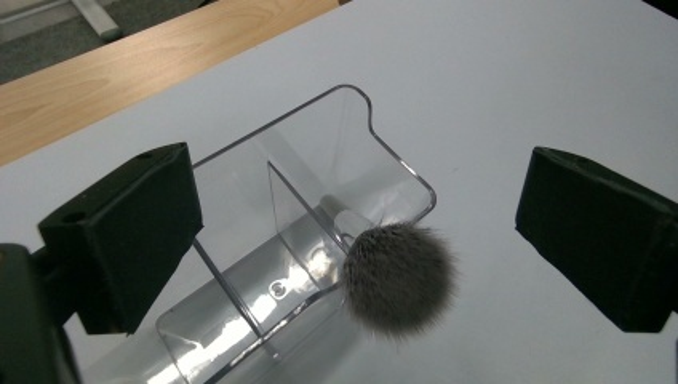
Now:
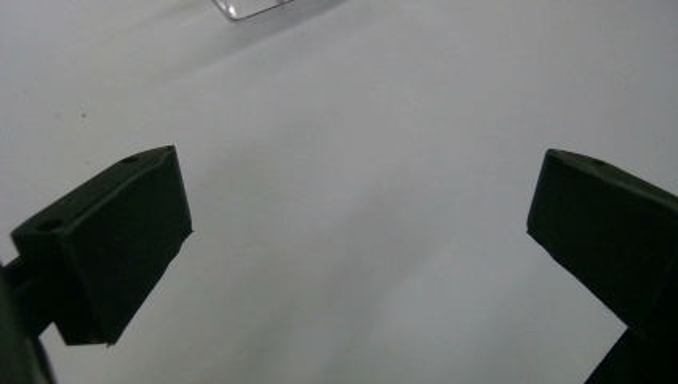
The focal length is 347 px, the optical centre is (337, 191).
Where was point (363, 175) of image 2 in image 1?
out of view
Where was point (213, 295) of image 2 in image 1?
out of view
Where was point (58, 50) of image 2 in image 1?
out of view
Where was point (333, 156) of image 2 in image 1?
out of view
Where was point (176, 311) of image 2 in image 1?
out of view
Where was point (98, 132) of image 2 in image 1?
out of view
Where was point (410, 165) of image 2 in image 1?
out of view
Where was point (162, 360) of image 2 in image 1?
out of view
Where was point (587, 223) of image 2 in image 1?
on the gripper
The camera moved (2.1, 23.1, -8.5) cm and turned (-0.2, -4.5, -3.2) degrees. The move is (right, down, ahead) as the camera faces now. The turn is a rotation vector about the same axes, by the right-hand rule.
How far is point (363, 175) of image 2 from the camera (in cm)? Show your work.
In image 1: out of view, so can't triangulate
Estimated depth ~ 19.7 cm
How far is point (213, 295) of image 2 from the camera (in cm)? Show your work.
In image 1: out of view, so can't triangulate
Estimated depth ~ 16.0 cm
